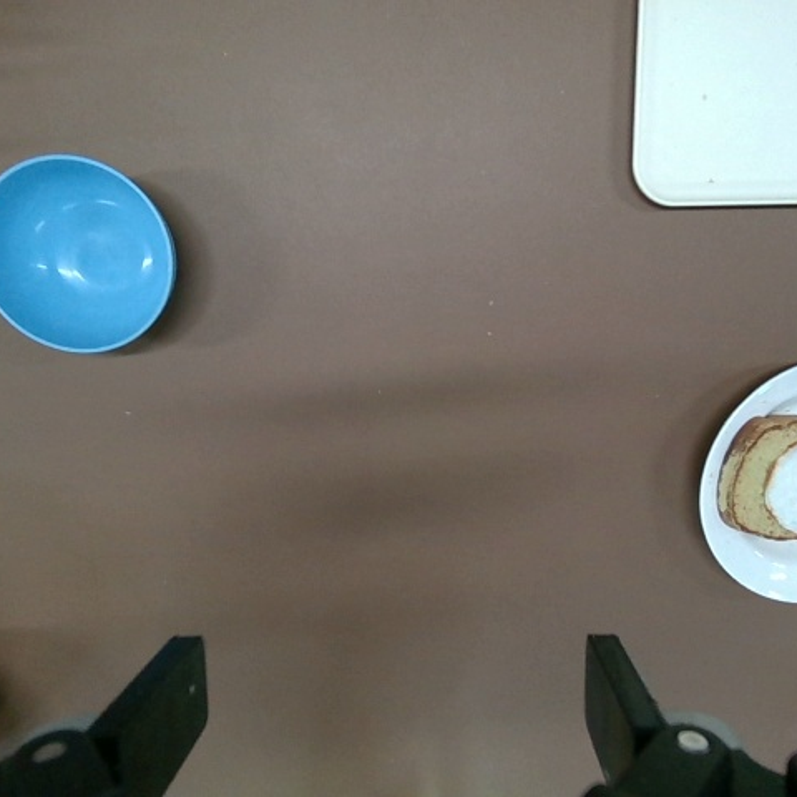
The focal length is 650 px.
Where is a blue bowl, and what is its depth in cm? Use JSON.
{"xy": [73, 253], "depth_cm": 48.2}
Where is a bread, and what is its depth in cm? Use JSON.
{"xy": [759, 449], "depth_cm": 52.6}
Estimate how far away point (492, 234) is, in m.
0.51
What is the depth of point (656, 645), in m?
0.60
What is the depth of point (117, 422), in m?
0.53
